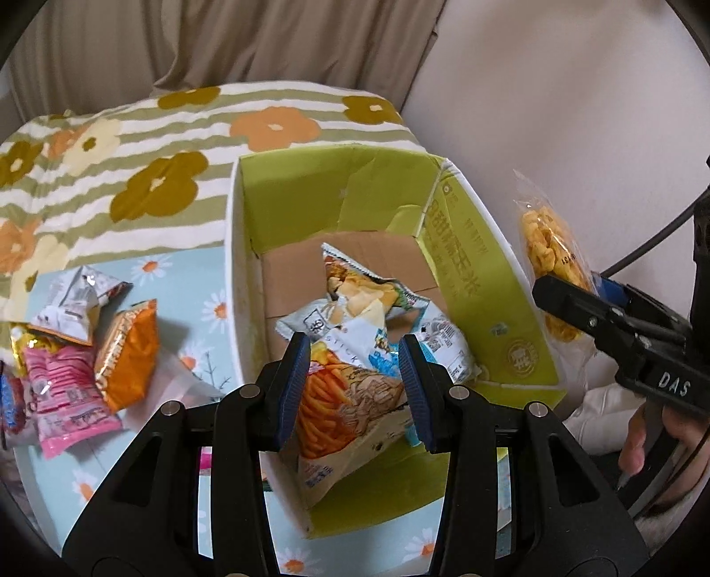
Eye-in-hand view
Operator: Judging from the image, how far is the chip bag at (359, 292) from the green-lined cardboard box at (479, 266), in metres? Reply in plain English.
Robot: The distance separating the chip bag at (359, 292) and the green-lined cardboard box at (479, 266) is roughly 0.147 metres.
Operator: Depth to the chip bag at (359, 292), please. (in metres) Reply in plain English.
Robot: The distance from the camera to the chip bag at (359, 292) is 0.232 metres.
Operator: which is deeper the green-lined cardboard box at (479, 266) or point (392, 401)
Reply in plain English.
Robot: Of the green-lined cardboard box at (479, 266) and point (392, 401), the one sitting further away is the green-lined cardboard box at (479, 266).
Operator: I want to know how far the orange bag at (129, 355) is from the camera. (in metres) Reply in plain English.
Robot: The camera sees the orange bag at (129, 355) at a depth of 0.170 metres.
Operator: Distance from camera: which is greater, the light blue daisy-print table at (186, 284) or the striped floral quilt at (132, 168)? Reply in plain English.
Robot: Out of the light blue daisy-print table at (186, 284) and the striped floral quilt at (132, 168), the one further from the camera is the striped floral quilt.
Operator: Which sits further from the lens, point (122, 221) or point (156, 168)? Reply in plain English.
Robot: For point (156, 168) versus point (122, 221), the deeper object is point (156, 168).
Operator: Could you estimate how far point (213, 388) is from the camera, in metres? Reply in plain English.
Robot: The estimated depth of point (213, 388) from the camera is 0.230 metres.
